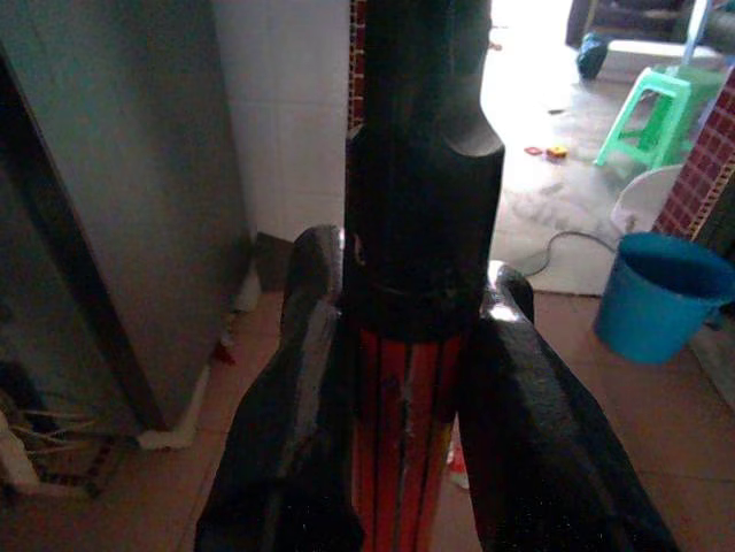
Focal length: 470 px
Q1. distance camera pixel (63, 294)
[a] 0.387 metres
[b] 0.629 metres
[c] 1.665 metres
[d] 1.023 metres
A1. [b] 0.629 metres

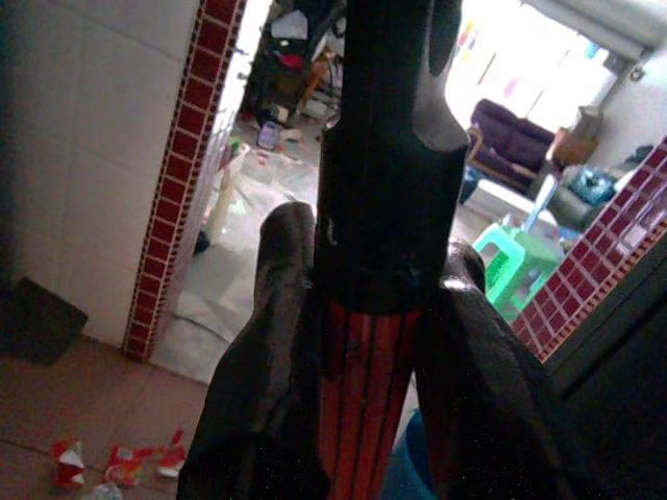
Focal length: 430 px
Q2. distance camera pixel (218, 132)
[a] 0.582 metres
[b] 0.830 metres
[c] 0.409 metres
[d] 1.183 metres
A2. [b] 0.830 metres

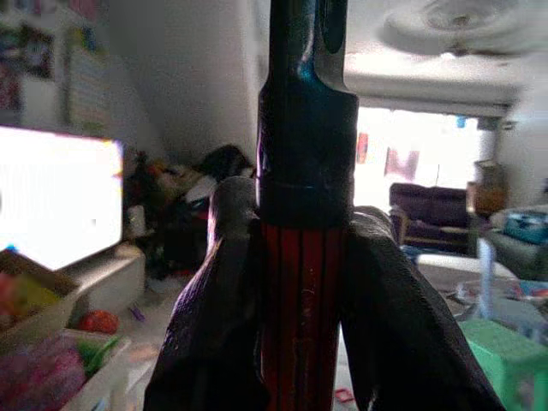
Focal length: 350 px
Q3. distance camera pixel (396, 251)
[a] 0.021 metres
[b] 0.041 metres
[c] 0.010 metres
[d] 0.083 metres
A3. [d] 0.083 metres

